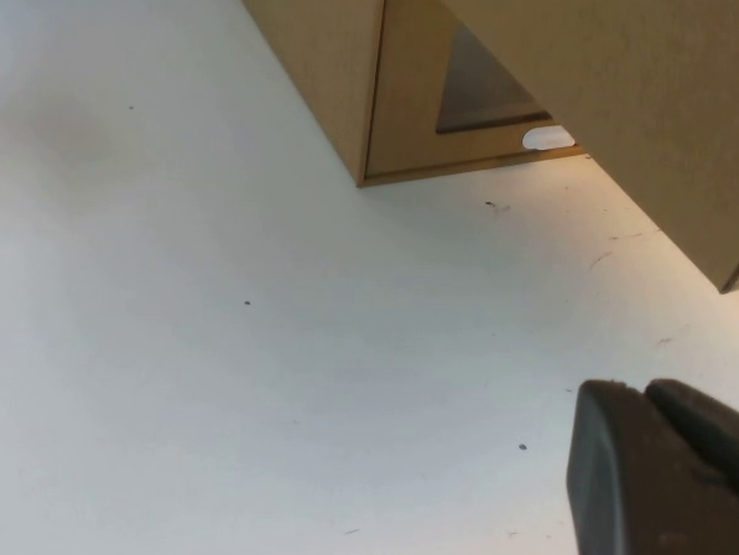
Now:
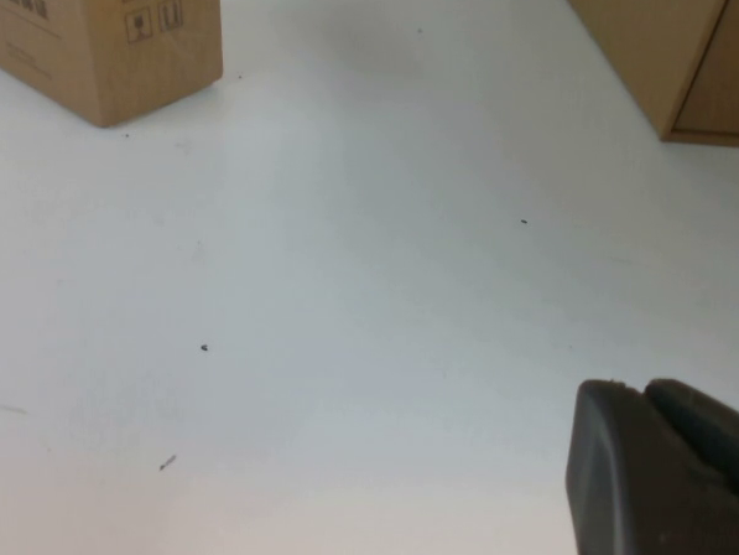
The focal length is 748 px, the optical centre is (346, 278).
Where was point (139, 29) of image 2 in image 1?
out of view
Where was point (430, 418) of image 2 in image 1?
out of view
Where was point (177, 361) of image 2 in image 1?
out of view
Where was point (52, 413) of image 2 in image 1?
out of view
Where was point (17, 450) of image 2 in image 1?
out of view
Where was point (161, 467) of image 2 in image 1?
out of view
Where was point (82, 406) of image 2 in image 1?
out of view
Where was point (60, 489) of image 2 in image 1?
out of view
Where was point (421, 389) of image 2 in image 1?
[174, 545]
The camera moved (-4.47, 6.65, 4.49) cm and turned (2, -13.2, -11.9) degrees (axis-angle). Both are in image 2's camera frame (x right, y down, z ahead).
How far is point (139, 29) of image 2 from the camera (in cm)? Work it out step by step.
In image 1: out of view, so can't triangulate
Depth by eye ≈ 34.1 cm
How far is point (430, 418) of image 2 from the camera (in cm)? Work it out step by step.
In image 1: out of view, so can't triangulate
Depth by eye ≈ 24.2 cm
